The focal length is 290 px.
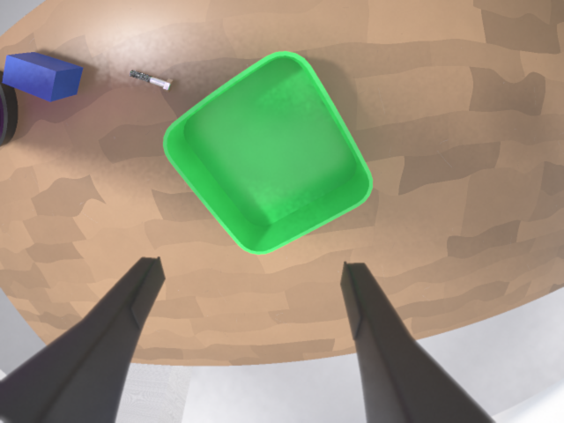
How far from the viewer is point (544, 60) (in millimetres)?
178

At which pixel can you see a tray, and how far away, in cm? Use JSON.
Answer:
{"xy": [270, 154], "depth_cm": 23.3}

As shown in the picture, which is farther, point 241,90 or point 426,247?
point 426,247

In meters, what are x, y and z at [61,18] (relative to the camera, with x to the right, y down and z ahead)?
(-0.201, -0.176, 0.164)

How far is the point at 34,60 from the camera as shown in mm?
158

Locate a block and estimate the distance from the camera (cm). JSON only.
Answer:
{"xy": [41, 76], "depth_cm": 15.7}

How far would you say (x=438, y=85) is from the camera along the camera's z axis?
0.670 feet

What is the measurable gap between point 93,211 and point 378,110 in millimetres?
294

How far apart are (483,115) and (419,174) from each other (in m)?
0.088

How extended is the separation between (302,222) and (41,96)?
0.814 feet

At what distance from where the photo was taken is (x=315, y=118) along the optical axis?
21.8cm

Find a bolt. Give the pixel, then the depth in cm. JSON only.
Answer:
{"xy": [153, 80], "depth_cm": 19.6}

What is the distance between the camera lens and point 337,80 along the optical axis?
0.206 metres

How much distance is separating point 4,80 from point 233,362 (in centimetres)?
45.1

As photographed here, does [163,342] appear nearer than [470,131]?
No

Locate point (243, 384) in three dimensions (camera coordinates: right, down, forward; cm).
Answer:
(-25.2, 113.7, 164.6)

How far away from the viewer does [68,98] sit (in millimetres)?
203

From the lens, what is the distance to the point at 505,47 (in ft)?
0.589

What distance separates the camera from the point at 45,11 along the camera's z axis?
0.516 feet

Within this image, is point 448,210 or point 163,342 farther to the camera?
point 163,342
